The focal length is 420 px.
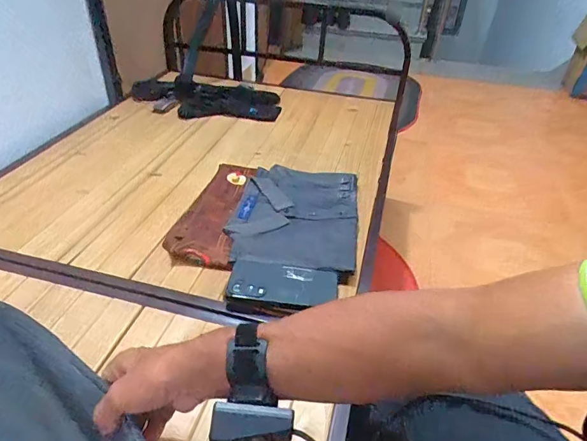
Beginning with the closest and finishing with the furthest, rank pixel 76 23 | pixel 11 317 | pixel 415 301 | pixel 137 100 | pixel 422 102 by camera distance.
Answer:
pixel 415 301, pixel 11 317, pixel 76 23, pixel 137 100, pixel 422 102

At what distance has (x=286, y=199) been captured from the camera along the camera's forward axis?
0.823m

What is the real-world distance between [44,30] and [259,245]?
0.785m

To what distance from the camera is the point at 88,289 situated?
25.24 inches

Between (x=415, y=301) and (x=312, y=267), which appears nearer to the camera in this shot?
(x=415, y=301)

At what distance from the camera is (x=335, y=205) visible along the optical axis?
0.810m

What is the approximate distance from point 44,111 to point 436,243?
1171 mm

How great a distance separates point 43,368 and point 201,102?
847mm

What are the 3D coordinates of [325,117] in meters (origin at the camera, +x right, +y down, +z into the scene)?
(0.100, -0.327, 1.352)

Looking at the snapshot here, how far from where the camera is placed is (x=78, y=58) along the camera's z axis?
1.072m

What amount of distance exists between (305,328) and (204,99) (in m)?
0.957

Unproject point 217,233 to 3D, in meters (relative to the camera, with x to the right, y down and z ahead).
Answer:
(-0.131, 0.022, 0.732)

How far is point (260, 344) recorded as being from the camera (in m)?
0.372

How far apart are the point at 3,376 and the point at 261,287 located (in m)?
0.335

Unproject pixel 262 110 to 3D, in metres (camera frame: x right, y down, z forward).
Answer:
(-0.086, -0.306, 1.183)

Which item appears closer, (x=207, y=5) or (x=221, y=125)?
(x=221, y=125)

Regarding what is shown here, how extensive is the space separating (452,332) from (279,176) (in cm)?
60.0

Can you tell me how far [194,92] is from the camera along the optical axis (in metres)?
1.196

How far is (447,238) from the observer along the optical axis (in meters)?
1.340

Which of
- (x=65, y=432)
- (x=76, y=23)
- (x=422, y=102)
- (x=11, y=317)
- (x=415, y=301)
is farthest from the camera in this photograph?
(x=422, y=102)

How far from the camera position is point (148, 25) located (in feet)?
4.324

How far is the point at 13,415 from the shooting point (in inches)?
18.53
